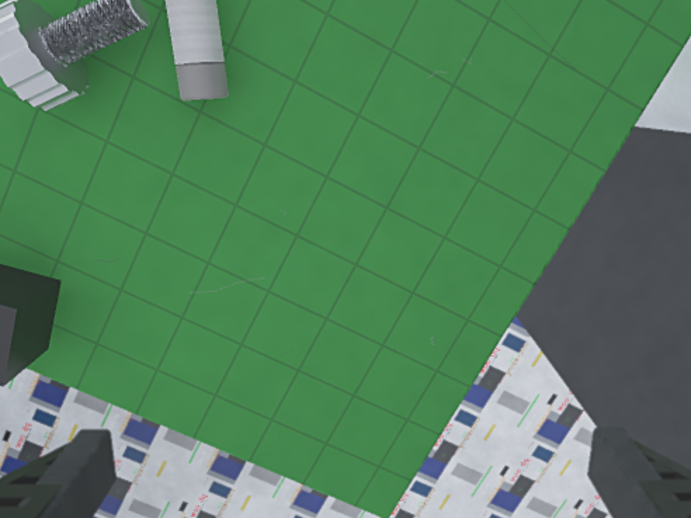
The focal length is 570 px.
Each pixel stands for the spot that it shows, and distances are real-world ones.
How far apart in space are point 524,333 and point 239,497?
2.103 feet

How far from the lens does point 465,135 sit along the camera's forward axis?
0.797 feet

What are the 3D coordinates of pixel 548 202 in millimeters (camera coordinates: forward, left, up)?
(251, -92, 25)

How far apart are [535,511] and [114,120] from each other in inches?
46.22

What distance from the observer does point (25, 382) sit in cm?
107.6

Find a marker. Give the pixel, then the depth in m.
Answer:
[190, 0], 0.212 m

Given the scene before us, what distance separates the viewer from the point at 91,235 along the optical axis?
0.258 m

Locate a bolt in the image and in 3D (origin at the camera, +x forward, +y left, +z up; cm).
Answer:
[56, 45], at (21.1, 10.5, 7.8)

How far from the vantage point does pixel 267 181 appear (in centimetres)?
25.0

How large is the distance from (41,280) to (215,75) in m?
0.122

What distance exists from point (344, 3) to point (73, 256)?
0.162 meters

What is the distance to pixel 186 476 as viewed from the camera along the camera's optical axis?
1.130m

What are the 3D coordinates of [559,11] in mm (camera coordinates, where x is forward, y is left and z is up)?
(228, -89, 103)

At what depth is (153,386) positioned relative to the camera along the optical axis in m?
0.279

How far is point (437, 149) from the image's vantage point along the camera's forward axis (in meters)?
0.245

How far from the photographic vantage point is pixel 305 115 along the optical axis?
24.2 cm
